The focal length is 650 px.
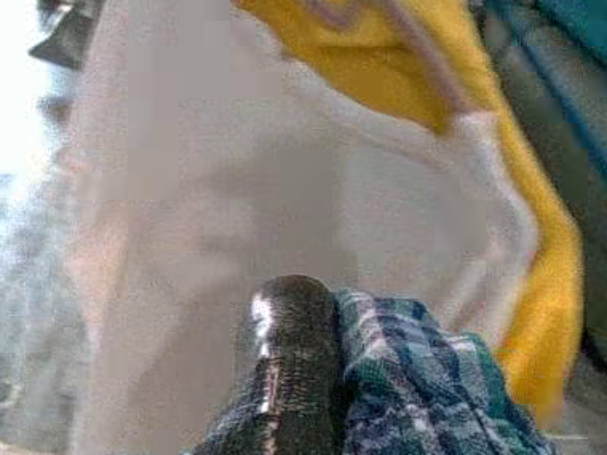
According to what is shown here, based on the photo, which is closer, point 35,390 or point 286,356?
point 286,356

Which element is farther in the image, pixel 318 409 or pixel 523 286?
pixel 523 286

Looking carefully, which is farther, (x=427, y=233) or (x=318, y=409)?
(x=427, y=233)

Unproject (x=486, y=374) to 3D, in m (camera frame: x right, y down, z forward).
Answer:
(0.021, 0.017, 0.075)

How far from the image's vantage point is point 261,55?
0.41 metres

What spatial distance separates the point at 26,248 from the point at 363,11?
88.5 cm

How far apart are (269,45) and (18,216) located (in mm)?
874

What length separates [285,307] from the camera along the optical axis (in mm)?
87

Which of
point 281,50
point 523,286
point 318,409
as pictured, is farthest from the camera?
point 281,50

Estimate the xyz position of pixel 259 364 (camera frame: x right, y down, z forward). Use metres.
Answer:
(-0.005, 0.017, 0.078)

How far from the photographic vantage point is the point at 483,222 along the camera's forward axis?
1.074 feet

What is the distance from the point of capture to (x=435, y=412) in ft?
0.22

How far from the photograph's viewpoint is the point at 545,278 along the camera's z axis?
311mm

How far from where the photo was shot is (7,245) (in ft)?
3.51

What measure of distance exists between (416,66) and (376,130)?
0.131 ft

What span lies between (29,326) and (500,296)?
2.763 ft

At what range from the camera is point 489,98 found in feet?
1.10

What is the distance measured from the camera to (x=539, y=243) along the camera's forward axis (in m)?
0.32

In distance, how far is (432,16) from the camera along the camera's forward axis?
1.126 feet

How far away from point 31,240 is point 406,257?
899 millimetres

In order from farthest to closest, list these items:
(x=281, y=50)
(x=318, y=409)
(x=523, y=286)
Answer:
(x=281, y=50) → (x=523, y=286) → (x=318, y=409)

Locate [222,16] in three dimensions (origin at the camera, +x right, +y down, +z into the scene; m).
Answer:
(-0.052, -0.136, 0.427)
